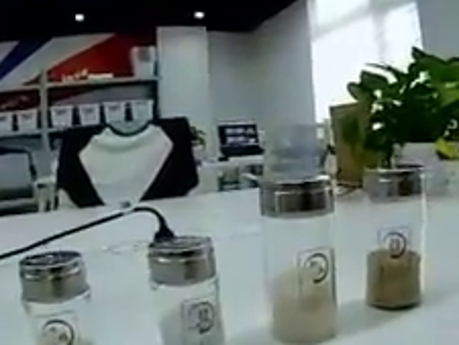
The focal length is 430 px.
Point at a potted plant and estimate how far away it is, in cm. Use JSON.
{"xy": [427, 111], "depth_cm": 93.9}
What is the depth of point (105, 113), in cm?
492.7
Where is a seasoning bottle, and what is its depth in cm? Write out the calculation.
Position in the image: (182, 264)
Opposite edges: (158, 310), (218, 302)
Apparent size = √((218 - 158)² + (310 - 302)²) = 61 px
True size ≈ 4.0 cm
Depth = focal length · true size / apparent size = 430 · 4.0 / 61 = 28.2 cm
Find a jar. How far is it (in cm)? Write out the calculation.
Position in the image: (300, 274)
Opposite edges: (265, 261), (332, 259)
Apparent size = √((332 - 265)² + (261 - 259)²) = 67 px
True size ≈ 5.0 cm
Depth = focal length · true size / apparent size = 430 · 5.0 / 67 = 32.1 cm
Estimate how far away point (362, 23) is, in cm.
364.0
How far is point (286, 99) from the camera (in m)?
5.158
